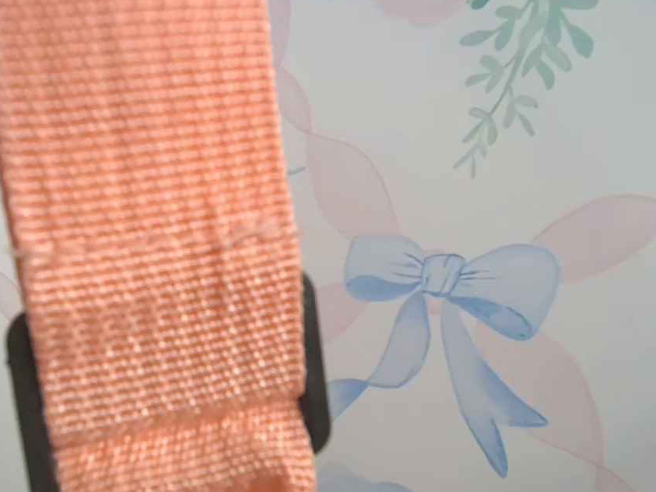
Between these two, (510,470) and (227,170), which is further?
(510,470)

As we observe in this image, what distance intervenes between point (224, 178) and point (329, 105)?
39.6cm

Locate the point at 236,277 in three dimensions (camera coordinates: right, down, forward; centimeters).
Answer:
(-1.2, 0.4, 6.7)

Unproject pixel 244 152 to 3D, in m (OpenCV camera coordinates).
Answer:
(-0.011, -0.011, 0.068)

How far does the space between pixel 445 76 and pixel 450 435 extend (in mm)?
248

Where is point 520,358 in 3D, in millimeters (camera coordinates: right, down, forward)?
(128, 77, 407)

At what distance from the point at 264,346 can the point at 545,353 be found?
1.217 ft

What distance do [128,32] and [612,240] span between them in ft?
1.29

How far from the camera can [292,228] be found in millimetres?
70

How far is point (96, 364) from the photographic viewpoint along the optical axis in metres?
0.06

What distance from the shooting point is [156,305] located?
0.06 meters

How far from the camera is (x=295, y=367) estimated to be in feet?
0.23

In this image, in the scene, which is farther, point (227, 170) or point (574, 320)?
point (574, 320)

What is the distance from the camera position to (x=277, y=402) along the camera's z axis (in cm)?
7.2

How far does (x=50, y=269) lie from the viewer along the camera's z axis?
5.8 cm

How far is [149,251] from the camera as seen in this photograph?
0.206 feet

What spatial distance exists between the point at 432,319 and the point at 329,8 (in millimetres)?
246

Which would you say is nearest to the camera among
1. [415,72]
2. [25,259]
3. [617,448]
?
[25,259]

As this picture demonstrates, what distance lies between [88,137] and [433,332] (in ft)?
1.26

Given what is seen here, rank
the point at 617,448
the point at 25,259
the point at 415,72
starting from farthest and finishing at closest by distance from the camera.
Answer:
the point at 415,72
the point at 617,448
the point at 25,259

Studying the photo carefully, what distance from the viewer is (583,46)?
1.343 ft

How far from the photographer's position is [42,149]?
5.8 centimetres

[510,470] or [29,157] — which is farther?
[510,470]
